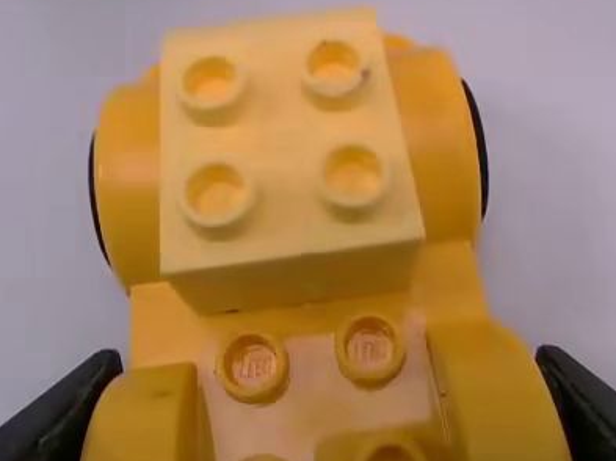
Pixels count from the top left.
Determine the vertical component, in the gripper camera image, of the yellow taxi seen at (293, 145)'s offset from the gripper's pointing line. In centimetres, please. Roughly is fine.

4 cm up

